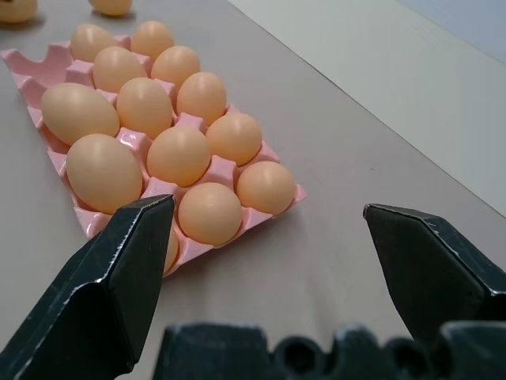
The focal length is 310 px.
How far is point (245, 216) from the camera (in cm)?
19.2
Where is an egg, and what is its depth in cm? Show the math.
Pixel: (104, 176)
Edges: (73, 189), (132, 155)
Size in the image = sqrt((132 - 73)^2 + (189 - 155)^2) = 68 px
Actual size: about 3.8 cm
Depth = focal length * actual size / size in the image = 310 * 3.8 / 68 = 17.3 cm
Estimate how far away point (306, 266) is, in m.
0.206
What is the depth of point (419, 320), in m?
0.074
